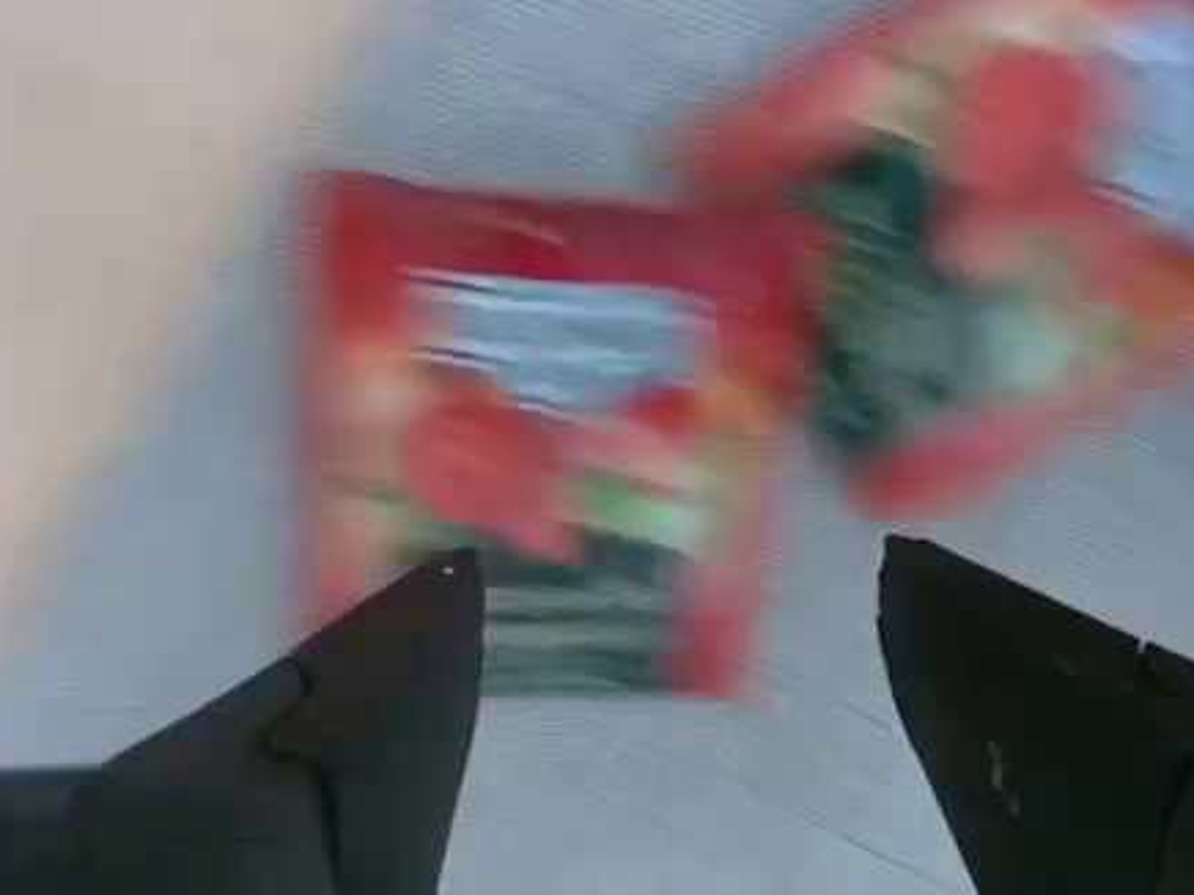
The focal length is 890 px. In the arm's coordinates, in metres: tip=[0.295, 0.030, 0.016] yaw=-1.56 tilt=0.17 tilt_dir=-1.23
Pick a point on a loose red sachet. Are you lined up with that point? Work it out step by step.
Loose red sachet: at (528, 468)
Going straight down, the gripper lands at: (643, 506)
Gap right in the picture ≈ -0.016 m
Gap up in the picture ≈ 0.007 m
Picture right, in the arm's axes = (cos(yaw), sin(yaw)) = (cos(-1.56), sin(-1.56)) = (0.011, -1.000)
Picture up, in the arm's axes = (-sin(yaw), cos(yaw)) = (1.000, 0.011)
Move = gap right * picture right + gap up * picture up = -0.016 * (0.011, -1.000) + 0.007 * (1.000, 0.011) = (0.007, 0.016) m
New position = tip + move = (0.295, 0.030) + (0.007, 0.016) = (0.302, 0.046) m
Distance to move = sqrt(0.007^2 + 0.016^2) = 0.017 m
Lined up (within 0.02 m)? 0.017 < 0.02, so yes
